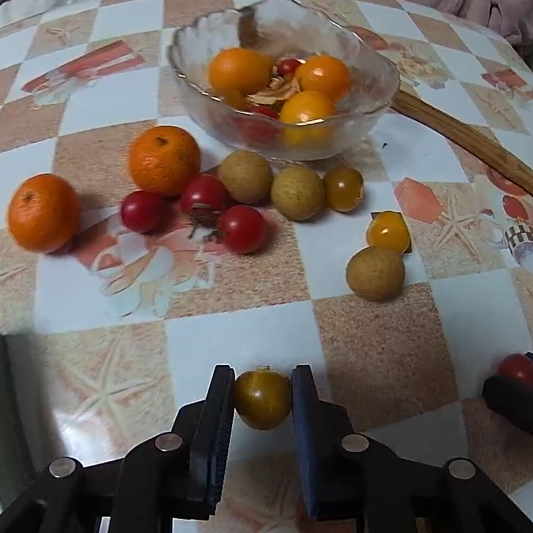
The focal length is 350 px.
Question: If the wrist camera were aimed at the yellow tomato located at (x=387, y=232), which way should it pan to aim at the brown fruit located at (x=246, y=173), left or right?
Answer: Left

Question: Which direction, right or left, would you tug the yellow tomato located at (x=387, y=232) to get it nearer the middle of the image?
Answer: Left

